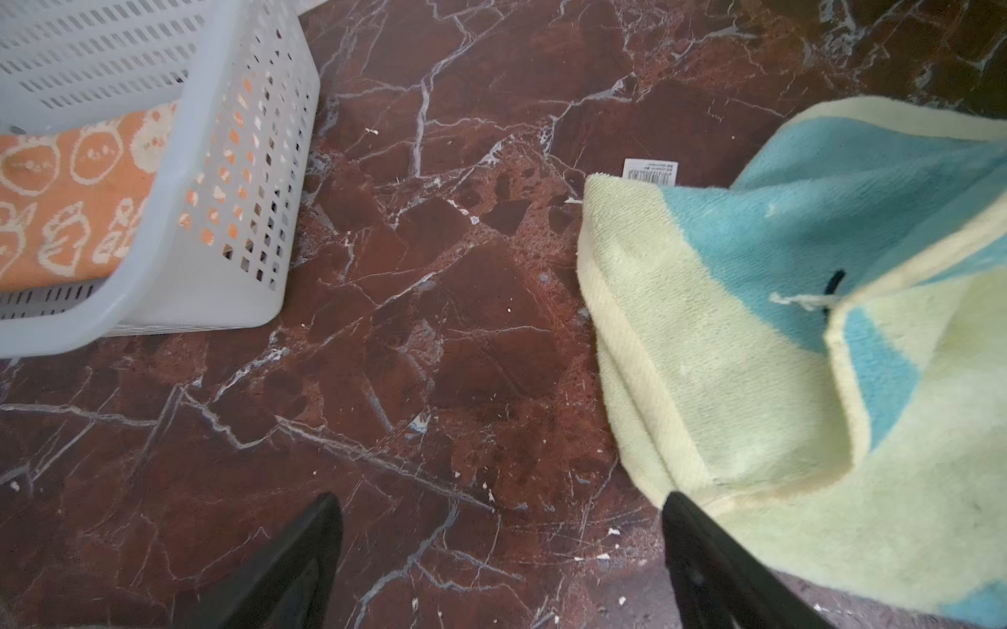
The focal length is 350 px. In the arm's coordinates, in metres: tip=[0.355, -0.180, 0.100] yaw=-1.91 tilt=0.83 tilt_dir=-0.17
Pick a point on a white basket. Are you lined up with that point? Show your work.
White basket: at (96, 60)
Going straight down, the gripper lands at: (529, 485)
Gap right in the picture ~ -0.328 m
Gap up in the picture ~ 0.286 m
Picture right, in the arm's axes = (cos(yaw), sin(yaw)) = (cos(-1.91), sin(-1.91)) = (-0.333, -0.943)
Picture up, in the arm's axes = (-sin(yaw), cos(yaw)) = (0.943, -0.333)
Move = gap right * picture right + gap up * picture up = -0.328 * (-0.333, -0.943) + 0.286 * (0.943, -0.333) = (0.379, 0.214) m
Goal = tip + move = (0.355, -0.180) + (0.379, 0.214) = (0.734, 0.034) m
Distance to move = sqrt(0.379**2 + 0.214**2) = 0.435 m
Lined up (within 0.02 m)? 0.435 >= 0.02, so no
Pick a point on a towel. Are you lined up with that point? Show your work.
Towel: at (799, 300)
Going straight down, the gripper lands at: (529, 485)
Gap right in the picture ~ 0.115 m
Gap up in the picture ~ 0.069 m
Picture right, in the arm's axes = (cos(yaw), sin(yaw)) = (cos(-1.91), sin(-1.91)) = (-0.333, -0.943)
Picture up, in the arm's axes = (-sin(yaw), cos(yaw)) = (0.943, -0.333)
Move = gap right * picture right + gap up * picture up = 0.115 * (-0.333, -0.943) + 0.069 * (0.943, -0.333) = (0.027, -0.131) m
Goal = tip + move = (0.355, -0.180) + (0.027, -0.131) = (0.382, -0.311) m
Distance to move = sqrt(0.027**2 + (-0.131)**2) = 0.134 m
Lined up (within 0.02 m)? 0.134 >= 0.02, so no
